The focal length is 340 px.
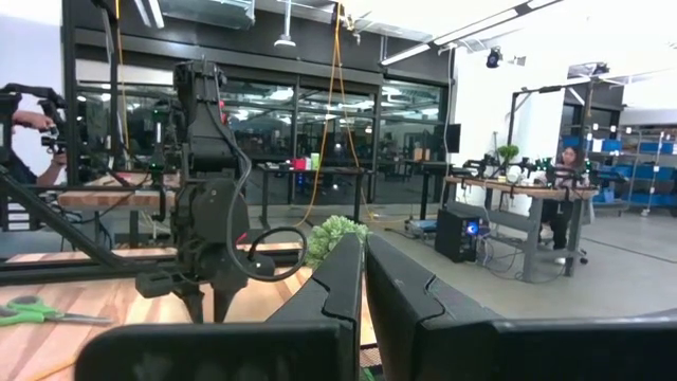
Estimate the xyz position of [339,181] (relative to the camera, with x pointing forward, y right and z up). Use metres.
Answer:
(5.155, 0.018, 0.093)

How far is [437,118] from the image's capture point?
556.0cm

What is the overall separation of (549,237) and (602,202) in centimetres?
296.7

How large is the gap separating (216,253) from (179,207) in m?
0.075

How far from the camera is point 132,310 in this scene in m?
0.536

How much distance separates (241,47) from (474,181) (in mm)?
3460

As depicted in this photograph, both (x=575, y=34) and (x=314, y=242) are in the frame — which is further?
(x=575, y=34)

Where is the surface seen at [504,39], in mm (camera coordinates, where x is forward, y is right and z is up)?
(5055, 2463, 2191)

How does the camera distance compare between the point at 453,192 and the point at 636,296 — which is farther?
the point at 453,192

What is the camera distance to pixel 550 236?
11.584 ft

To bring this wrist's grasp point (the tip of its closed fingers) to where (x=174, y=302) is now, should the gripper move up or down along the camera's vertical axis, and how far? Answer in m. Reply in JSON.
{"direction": "down", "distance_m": 0.173}

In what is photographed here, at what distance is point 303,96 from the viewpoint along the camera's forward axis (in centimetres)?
498.5

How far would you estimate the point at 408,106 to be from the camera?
5.419 metres

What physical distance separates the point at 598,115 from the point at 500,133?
189.0 centimetres

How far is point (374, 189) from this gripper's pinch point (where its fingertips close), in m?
5.253

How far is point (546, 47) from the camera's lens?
5019mm

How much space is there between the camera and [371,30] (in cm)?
512.1

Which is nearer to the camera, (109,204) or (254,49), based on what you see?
(109,204)

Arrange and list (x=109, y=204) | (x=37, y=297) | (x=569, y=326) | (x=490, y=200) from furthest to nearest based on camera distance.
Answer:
(x=490, y=200) → (x=109, y=204) → (x=37, y=297) → (x=569, y=326)

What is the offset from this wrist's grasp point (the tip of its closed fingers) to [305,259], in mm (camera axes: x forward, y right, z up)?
(496, -68, -108)

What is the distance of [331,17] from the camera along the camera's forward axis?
194.79 inches

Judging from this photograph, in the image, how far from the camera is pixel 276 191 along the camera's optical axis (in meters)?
4.990

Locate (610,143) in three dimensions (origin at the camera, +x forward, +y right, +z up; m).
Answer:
(5.387, 4.324, 0.699)

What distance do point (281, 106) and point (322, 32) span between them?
1.232 meters

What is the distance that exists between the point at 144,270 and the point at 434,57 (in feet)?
18.407

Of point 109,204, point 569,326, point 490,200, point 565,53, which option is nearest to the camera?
point 569,326

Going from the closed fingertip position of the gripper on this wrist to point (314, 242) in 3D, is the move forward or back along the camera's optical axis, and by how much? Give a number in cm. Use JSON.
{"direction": "forward", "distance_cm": 49.8}
